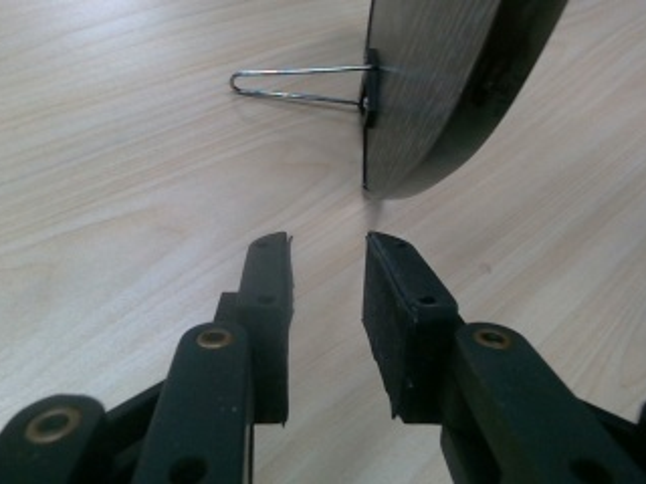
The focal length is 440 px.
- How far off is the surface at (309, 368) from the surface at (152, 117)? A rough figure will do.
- Somewhere around 0.14 metres.
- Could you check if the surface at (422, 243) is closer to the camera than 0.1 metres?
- No
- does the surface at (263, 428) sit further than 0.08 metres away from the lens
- Yes
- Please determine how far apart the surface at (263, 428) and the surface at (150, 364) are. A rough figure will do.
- The distance is about 0.05 metres.
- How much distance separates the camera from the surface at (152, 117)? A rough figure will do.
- Its depth is about 0.21 metres.
